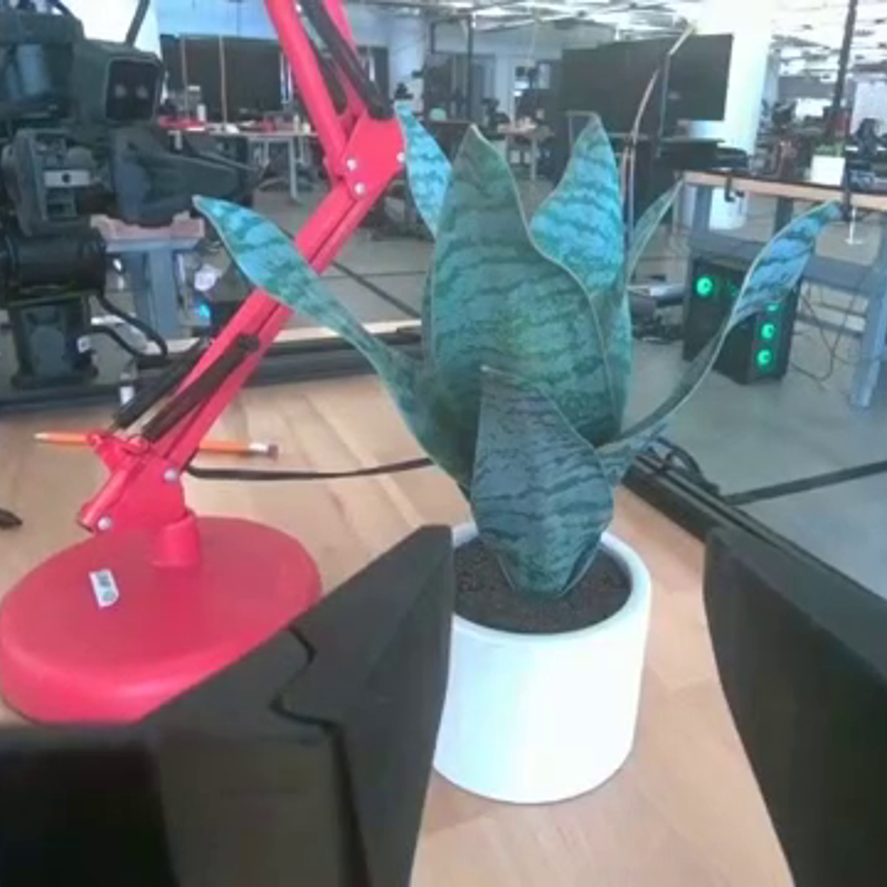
how far forward must the claw go to be level with the green potted plant at pixel column 511, row 390
Answer:
Along the tool axis, the green potted plant at pixel column 511, row 390 sits beyond the tool tip by 11.2 cm.
am I lined up on the green potted plant at pixel column 511, row 390 to within 3.5 cm
Return a boolean.
Answer:
true
